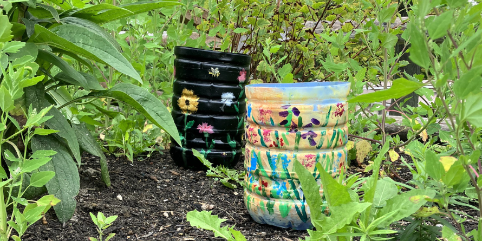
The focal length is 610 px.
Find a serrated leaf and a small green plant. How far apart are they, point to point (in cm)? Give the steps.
Serrated leaf: pixel (62, 176), depth ≈ 71.6 cm
Small green plant: pixel (221, 172), depth ≈ 98.7 cm
Difference across the image ≈ 18.0 cm
Depth difference = 98.7 - 71.6 = 27.1 cm
Straight-line distance = √(difference across the image² + depth difference²) = √(18.0² + 27.1²) = 32.5 cm
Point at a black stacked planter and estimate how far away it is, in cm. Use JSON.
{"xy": [208, 106], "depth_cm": 100.0}
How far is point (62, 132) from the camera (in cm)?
72.4
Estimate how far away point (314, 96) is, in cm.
75.9
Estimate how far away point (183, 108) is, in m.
1.02
